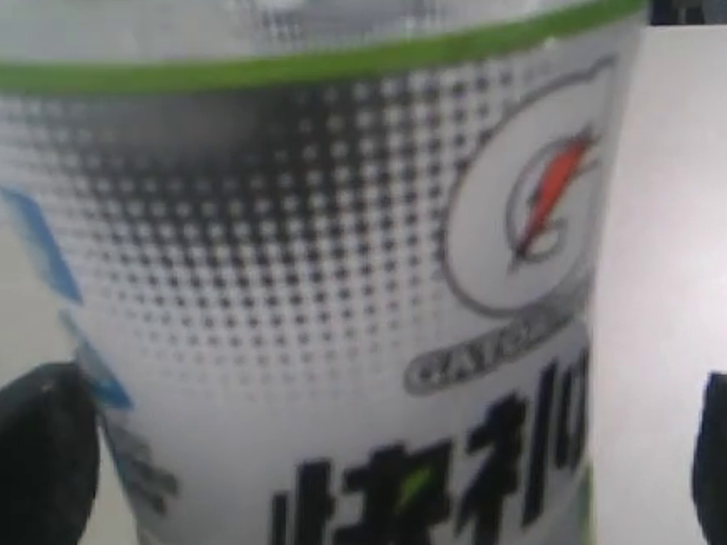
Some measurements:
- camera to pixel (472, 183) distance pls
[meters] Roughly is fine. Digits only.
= 0.06
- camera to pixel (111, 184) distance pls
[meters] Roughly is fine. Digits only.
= 0.06
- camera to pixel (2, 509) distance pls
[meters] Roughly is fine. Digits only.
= 0.10
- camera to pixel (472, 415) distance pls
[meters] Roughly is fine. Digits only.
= 0.08
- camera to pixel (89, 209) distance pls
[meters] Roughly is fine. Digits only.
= 0.06
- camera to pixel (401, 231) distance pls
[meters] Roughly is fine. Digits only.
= 0.06
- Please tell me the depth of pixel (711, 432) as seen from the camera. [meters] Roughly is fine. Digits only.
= 0.12
